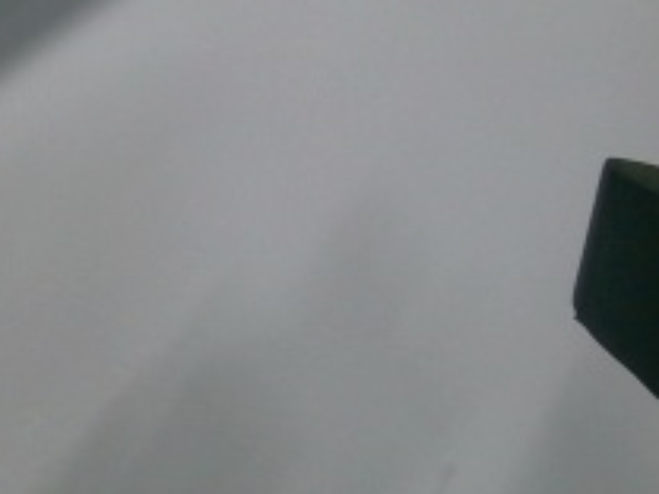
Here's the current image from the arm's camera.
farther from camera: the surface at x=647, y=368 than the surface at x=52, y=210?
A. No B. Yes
A
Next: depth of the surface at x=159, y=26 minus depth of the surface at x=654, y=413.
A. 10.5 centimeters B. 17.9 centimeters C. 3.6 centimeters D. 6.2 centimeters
C
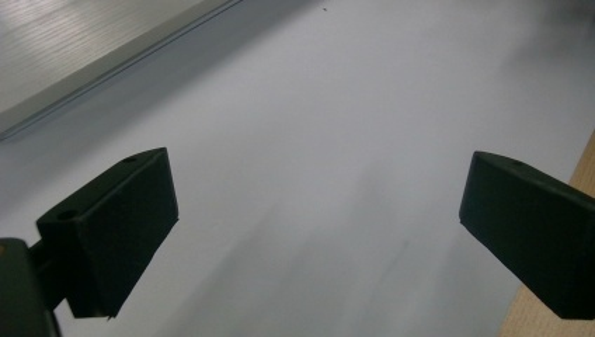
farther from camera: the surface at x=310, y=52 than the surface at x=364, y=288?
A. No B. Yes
B
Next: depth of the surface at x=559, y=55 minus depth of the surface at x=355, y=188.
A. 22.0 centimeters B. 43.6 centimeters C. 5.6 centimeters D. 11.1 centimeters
C
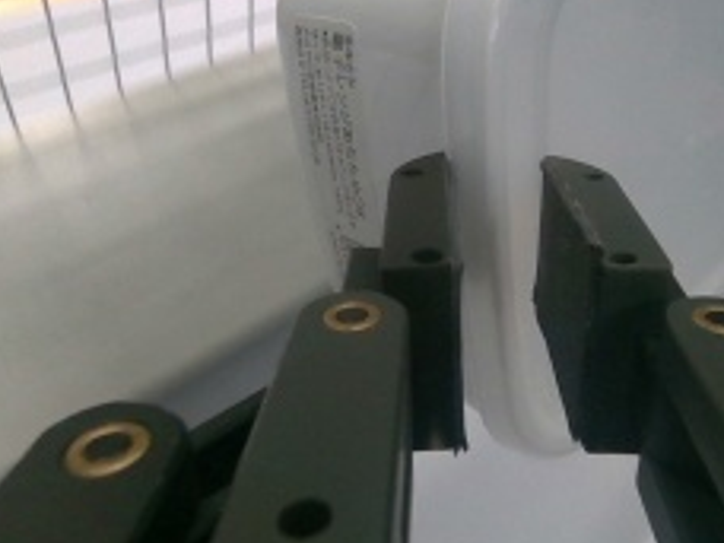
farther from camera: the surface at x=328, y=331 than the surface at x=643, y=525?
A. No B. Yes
A
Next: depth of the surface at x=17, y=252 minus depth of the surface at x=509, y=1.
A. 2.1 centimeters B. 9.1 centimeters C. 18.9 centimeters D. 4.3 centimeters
C
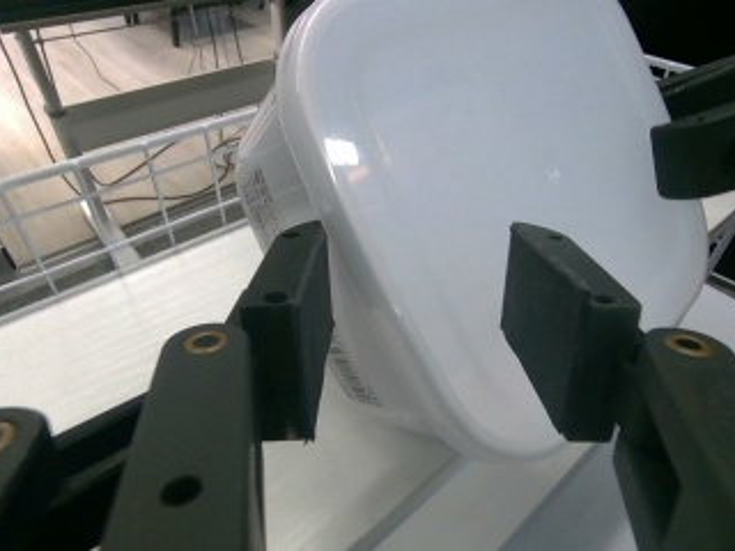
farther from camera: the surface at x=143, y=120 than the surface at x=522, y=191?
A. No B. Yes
B
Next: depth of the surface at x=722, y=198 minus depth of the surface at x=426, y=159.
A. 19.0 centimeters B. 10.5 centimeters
B
